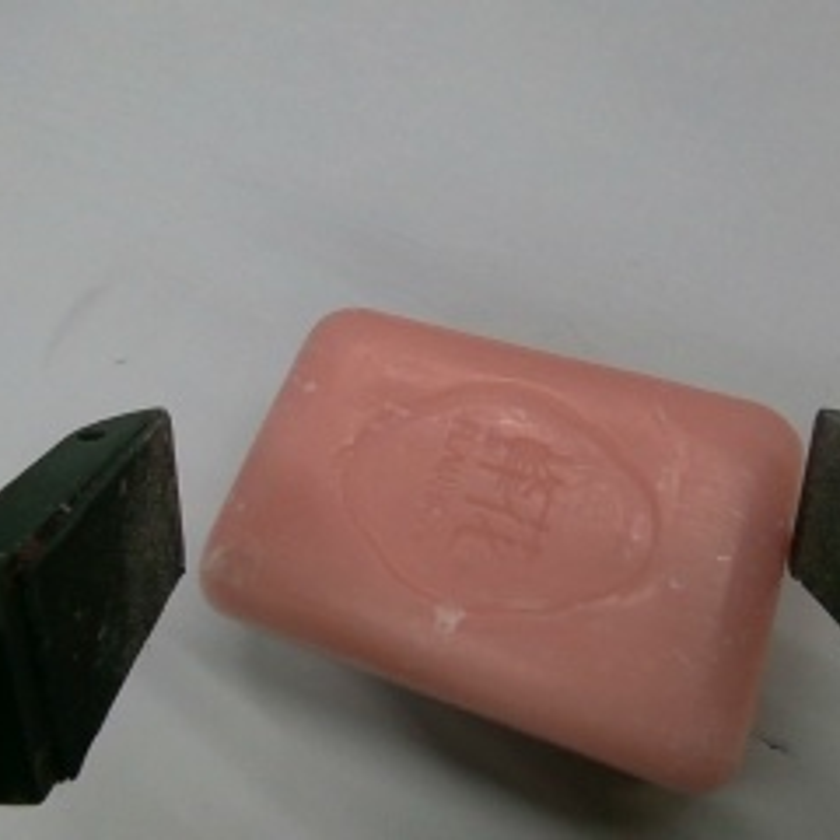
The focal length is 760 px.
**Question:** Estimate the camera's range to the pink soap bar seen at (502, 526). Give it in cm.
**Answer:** 10.6 centimetres

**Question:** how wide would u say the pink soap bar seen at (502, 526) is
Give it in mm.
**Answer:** 52 millimetres

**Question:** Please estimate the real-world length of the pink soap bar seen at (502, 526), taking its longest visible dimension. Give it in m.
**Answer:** 0.077 metres

